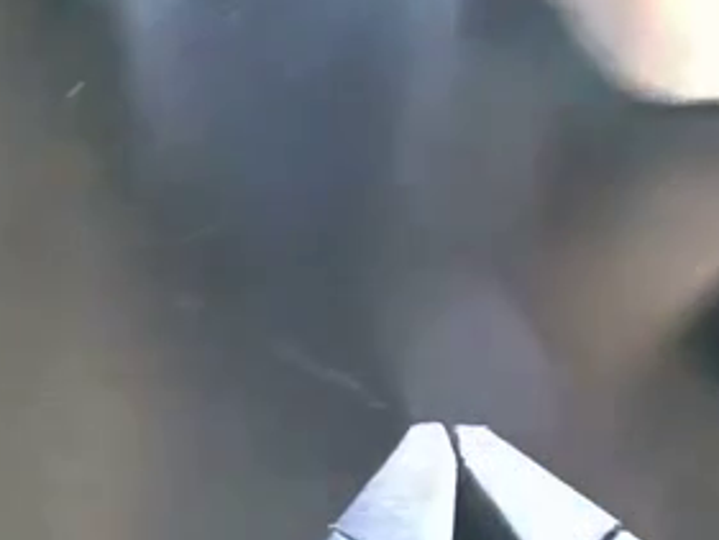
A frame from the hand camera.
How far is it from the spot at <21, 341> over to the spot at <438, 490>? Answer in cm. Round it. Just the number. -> 15
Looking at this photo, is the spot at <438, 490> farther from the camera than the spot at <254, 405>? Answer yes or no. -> no
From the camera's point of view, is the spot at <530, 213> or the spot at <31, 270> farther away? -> spot at <530, 213>
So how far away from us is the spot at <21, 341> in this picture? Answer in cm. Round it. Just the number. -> 20
